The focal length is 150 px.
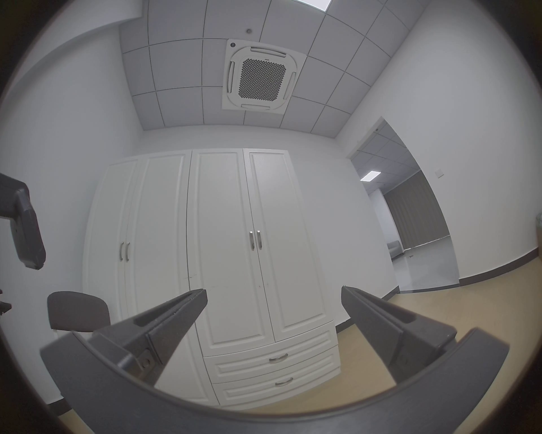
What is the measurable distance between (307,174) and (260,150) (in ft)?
3.133

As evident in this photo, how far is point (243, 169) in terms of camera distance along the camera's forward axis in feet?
3.348

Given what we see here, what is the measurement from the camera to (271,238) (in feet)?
2.872

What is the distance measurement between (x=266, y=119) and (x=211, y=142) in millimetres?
941

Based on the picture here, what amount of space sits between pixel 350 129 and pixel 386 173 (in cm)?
313.0

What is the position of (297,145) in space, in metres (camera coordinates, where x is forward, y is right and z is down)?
(2.126, 0.418, -1.130)

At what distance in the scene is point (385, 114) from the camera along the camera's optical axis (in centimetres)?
149.7

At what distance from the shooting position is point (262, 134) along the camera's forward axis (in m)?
2.036

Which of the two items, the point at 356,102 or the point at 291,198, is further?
the point at 356,102

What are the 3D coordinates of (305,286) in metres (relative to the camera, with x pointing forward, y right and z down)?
(0.813, 0.205, 0.409)

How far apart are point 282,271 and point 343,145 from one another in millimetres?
2713

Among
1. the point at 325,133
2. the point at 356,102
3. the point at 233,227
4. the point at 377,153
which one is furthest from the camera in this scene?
the point at 377,153

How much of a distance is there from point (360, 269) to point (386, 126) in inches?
117.45

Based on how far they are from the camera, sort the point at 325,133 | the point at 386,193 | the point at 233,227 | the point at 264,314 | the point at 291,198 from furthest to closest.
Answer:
the point at 386,193 > the point at 325,133 > the point at 291,198 > the point at 233,227 > the point at 264,314

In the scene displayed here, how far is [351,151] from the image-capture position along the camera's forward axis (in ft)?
7.604

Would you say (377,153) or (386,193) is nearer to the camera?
(377,153)

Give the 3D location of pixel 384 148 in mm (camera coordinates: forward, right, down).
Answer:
(2925, 2916, -1760)

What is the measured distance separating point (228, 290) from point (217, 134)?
1990 millimetres

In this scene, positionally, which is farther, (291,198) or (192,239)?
(291,198)

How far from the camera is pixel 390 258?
1743mm

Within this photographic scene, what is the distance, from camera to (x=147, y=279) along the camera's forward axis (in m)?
0.605

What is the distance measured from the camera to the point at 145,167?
0.825m

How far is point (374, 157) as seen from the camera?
3.251m
